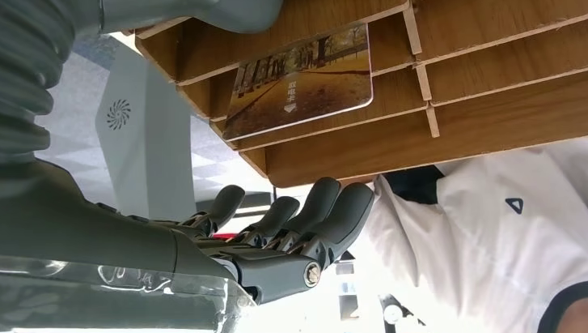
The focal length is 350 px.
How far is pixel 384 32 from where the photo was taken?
5.60 inches

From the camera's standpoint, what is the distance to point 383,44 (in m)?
0.141

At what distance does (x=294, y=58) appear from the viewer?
131mm

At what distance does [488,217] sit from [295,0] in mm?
566

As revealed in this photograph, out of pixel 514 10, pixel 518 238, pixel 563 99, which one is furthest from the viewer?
pixel 518 238

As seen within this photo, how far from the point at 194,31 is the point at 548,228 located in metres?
0.624

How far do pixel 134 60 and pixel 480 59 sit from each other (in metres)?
0.849

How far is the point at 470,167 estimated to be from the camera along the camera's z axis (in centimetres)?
61.2

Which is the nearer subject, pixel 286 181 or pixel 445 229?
pixel 286 181

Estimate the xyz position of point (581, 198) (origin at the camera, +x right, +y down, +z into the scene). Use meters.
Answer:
(0.468, 0.051, 0.574)

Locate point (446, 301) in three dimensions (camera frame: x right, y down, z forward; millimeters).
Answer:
(248, 220, 569)

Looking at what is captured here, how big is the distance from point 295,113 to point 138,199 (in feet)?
2.602

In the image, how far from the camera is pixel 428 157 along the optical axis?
0.579 ft

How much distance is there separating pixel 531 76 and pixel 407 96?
0.156 ft

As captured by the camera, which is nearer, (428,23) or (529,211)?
(428,23)

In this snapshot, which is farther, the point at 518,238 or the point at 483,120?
the point at 518,238

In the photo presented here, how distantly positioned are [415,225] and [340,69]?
52.5cm

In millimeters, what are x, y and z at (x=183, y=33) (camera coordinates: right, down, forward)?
(-50, -60, 156)

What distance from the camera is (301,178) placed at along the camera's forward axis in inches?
7.80

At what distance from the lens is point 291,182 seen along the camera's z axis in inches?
7.88

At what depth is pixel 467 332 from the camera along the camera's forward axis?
0.569 meters

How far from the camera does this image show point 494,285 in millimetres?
558

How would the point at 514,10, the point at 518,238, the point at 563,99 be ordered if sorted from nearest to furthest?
the point at 514,10 → the point at 563,99 → the point at 518,238
